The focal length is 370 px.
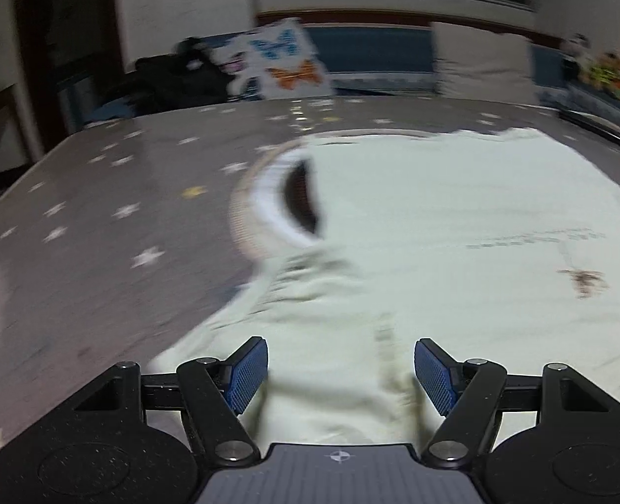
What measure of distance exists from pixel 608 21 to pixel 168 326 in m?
2.602

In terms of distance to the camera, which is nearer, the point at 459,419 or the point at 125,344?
the point at 459,419

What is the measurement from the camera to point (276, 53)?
1.562 metres

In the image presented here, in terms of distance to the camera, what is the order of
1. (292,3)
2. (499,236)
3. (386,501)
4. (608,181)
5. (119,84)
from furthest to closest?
1. (292,3)
2. (119,84)
3. (608,181)
4. (499,236)
5. (386,501)

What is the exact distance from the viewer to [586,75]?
154.2cm

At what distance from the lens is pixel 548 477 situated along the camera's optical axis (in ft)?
0.141

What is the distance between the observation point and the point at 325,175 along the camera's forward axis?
384 millimetres

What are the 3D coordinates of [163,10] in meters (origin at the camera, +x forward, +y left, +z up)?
(1.685, 0.898, 1.404)

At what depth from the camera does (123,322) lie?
238 millimetres

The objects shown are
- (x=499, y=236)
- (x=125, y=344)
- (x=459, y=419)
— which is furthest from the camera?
(x=499, y=236)

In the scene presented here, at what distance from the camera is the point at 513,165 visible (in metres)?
0.381

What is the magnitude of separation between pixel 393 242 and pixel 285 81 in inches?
58.67

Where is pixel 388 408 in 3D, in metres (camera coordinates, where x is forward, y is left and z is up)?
(0.164, -0.037, -0.076)

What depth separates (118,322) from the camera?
0.237 meters

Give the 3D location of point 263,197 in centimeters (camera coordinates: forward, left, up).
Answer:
(36.0, 4.6, 5.4)

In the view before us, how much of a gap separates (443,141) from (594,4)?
234.8cm

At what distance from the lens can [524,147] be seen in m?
0.414

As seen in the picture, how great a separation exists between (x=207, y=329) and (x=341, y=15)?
2.210 meters

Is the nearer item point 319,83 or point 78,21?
point 319,83

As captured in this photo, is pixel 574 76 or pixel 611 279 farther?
pixel 574 76

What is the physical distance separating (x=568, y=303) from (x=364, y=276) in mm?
154

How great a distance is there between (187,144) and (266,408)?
16.59 inches

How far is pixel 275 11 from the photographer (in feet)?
6.981
